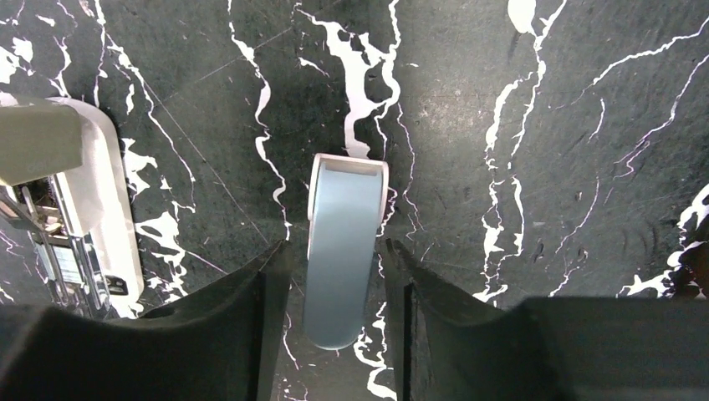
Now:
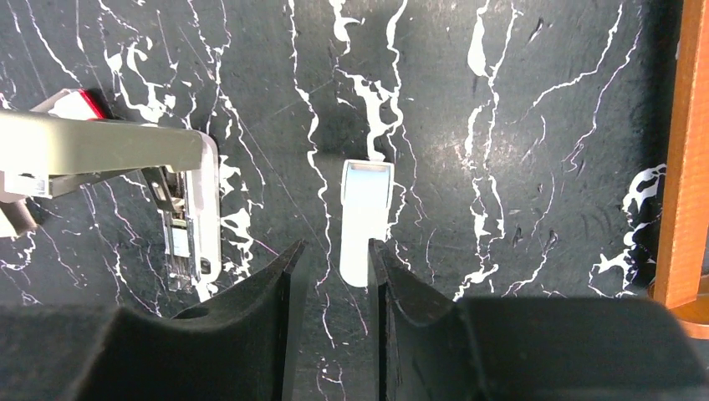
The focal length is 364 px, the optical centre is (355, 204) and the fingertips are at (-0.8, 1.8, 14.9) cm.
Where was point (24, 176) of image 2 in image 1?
out of view
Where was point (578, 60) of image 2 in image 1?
[677, 15]
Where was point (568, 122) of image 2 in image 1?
[637, 110]
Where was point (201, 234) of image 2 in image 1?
[106, 246]
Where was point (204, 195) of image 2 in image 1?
[101, 195]
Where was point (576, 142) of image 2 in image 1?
[641, 138]
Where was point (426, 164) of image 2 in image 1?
[429, 161]
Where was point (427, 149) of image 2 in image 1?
[432, 140]
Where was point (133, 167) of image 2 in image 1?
out of view
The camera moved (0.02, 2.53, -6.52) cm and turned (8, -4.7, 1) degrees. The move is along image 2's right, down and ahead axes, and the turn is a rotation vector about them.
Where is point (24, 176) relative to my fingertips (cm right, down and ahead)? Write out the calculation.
Same point in image 1: out of view, so can't triangulate
Estimated depth ≈ 10.8 cm
Right of the camera ≈ -10.0 cm
Down from the camera ≈ -0.8 cm
Offset = (right, down, depth) − fingertips = (-10.0, -0.8, 10.8) − (-0.8, 1.8, 14.9) = (-9.2, -2.6, -4.1) cm
Would the fingertips close on that exact spot? no
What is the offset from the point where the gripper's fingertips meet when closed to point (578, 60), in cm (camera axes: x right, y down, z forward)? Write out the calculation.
Same point in image 1: (677, 15)
Lens distortion: small
With the camera's turn undone = (677, 15) rotated by (-8, 4.7, -1) degrees = (708, 58)
Parallax in x = 708 − 578 = 130 px
Pixels from centre = 708 − 355 = 353 px
Depth = (focal length × move right − pixels from centre × move ahead) ÷ parallax = (364 × 0.02 − 353 × (-6.52)) ÷ 130 = (7.28 − (-2301.56)) ÷ 130 = 2308.84 ÷ 130 = 17.8 cm
Right of the camera ≈ 11.1 cm
Down from the camera ≈ -7.1 cm
Offset = (right, down, depth) − fingertips = (11.1, -7.1, 17.8) − (-0.8, 1.8, 14.9) = (11.9, -8.9, 2.9) cm
Would the fingertips close on that exact spot? no
